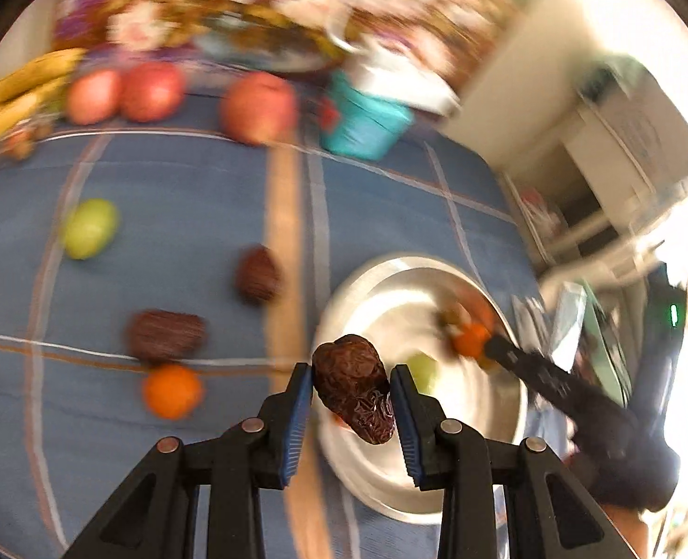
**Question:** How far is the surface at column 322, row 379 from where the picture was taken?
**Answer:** Approximately 11.3cm.

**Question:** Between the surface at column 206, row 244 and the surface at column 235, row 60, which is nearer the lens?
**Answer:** The surface at column 206, row 244.

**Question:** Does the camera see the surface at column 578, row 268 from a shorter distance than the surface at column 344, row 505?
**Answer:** No.

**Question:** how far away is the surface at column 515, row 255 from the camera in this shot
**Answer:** Approximately 40.6cm.

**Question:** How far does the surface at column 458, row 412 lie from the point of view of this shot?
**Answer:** Approximately 24.1cm.

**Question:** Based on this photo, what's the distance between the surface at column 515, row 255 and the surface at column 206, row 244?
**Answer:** Approximately 43.3cm.

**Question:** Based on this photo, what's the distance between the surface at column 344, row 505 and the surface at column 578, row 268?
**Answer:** Approximately 46.5cm.

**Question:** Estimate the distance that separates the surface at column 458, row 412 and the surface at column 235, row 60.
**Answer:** Approximately 45.5cm.

